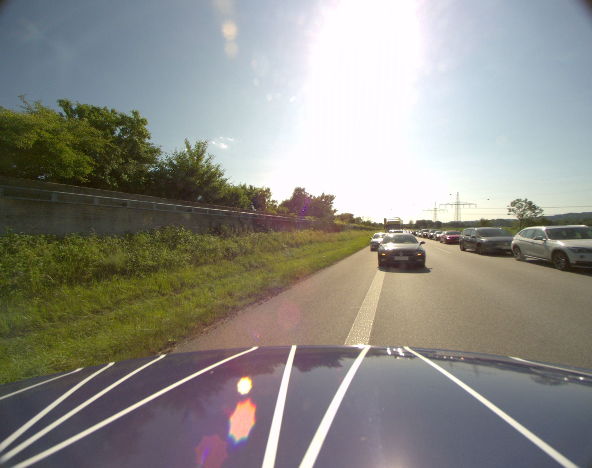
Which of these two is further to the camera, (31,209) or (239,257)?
(239,257)

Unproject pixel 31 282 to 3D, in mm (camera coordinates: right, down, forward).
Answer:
(-5274, 955, 4281)

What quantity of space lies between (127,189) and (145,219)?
2.07m

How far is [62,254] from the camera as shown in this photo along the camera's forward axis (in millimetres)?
5094

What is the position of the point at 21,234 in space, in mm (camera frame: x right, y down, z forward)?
(-6524, 11, 5129)

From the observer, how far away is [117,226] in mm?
6968

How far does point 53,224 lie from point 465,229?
101m

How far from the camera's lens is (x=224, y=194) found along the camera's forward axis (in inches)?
473

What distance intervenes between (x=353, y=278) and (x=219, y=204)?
8444 millimetres

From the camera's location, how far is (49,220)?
553 centimetres

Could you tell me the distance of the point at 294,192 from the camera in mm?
25604

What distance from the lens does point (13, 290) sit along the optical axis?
411cm

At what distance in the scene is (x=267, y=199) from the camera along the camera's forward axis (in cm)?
1793

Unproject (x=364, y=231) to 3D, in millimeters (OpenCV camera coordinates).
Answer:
(18112, -557, 58257)

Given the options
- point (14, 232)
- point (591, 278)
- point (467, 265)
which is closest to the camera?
point (14, 232)

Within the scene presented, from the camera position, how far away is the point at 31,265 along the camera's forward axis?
4552 mm

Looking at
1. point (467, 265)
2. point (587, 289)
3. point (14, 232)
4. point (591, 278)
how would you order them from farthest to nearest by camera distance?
point (467, 265), point (591, 278), point (587, 289), point (14, 232)

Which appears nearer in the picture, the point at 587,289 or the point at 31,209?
the point at 31,209

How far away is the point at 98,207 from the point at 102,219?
0.37 metres

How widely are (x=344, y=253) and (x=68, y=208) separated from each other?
14610 millimetres

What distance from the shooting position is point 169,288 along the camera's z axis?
20.2 ft

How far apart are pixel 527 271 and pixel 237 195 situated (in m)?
14.0
